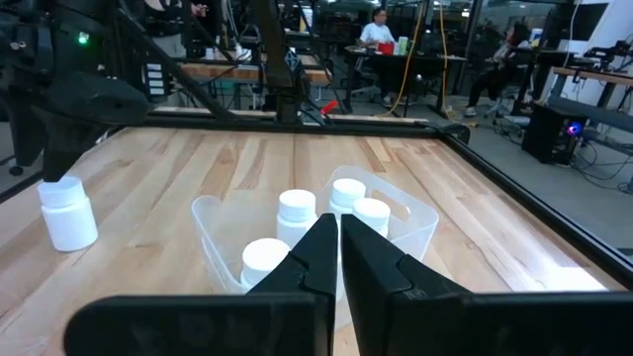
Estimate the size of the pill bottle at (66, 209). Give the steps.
Physical span ≈ 7.6 cm
Edges: (58, 181), (78, 249)
Span in the image = sqrt((78 - 58)^2 + (249 - 181)^2) = 71 px
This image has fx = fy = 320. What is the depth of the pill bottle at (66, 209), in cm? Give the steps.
Distance = focal length * physical span / span in the image = 320 * 7.6 / 71 = 34.3 cm
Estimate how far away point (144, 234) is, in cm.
37.3
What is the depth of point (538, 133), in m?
3.284
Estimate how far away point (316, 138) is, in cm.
72.5
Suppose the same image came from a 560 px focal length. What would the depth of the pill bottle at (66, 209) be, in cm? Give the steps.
Distance = focal length * physical span / span in the image = 560 * 7.6 / 71 = 59.9 cm
